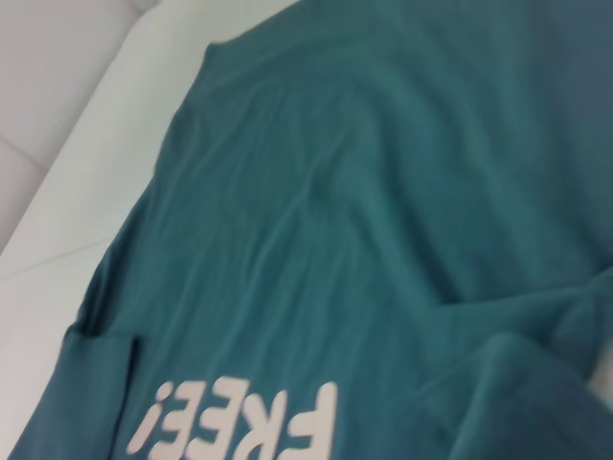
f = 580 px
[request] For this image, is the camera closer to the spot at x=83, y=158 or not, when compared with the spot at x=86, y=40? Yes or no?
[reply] Yes.
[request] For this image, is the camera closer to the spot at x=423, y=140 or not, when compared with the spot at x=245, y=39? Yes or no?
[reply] Yes.
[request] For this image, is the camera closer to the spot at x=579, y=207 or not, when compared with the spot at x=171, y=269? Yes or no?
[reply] Yes.
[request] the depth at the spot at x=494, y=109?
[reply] Around 36.7 centimetres.
